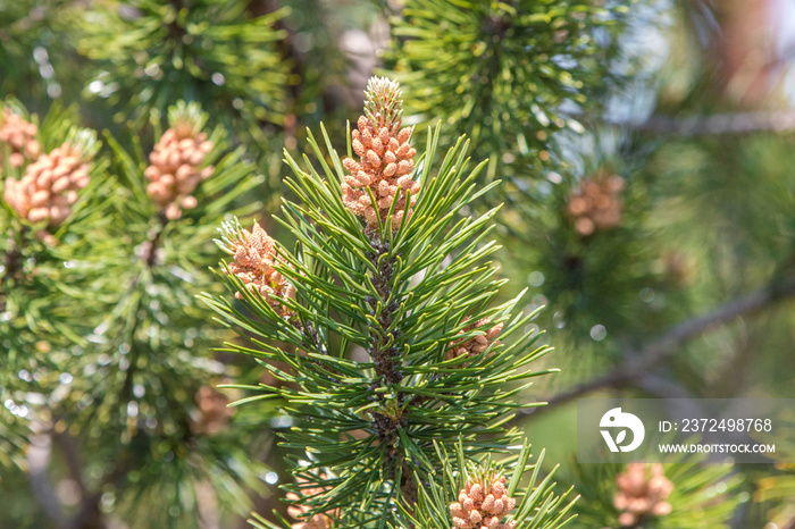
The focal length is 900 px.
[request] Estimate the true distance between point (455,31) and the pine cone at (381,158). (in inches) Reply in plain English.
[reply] About 6.1 inches apart.
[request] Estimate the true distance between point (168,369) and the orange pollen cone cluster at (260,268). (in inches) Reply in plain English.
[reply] About 6.6 inches apart.
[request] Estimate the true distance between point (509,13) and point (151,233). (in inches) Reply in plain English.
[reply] About 7.7 inches apart.
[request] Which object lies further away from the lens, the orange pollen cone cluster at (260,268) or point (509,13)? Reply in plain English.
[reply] Probably point (509,13).
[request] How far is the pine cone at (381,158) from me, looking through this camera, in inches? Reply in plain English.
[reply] Somewhere near 11.7 inches.
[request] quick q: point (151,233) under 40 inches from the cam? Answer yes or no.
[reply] yes
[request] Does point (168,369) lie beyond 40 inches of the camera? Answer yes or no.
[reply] no
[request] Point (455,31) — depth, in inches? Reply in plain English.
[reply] It's roughly 16.9 inches from the lens.
